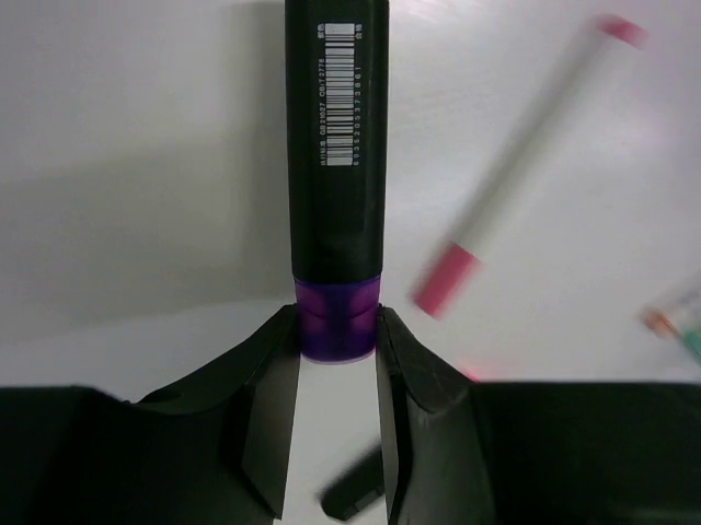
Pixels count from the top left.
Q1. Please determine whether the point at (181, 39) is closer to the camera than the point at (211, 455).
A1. no

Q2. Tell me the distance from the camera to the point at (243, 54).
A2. 12.2 centimetres

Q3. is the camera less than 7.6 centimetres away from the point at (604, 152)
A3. no

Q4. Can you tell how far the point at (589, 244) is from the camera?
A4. 20.2 centimetres

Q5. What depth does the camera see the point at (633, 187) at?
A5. 19.4 centimetres

